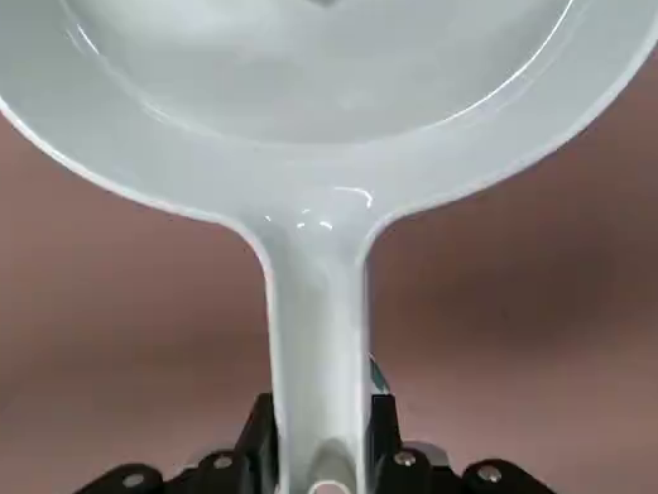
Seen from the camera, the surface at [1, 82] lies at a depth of 15.4 centimetres.
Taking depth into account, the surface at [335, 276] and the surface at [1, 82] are 11.8 centimetres apart.
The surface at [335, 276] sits 14.8 centimetres from the camera.
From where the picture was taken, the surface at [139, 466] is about 11.0 centimetres away.
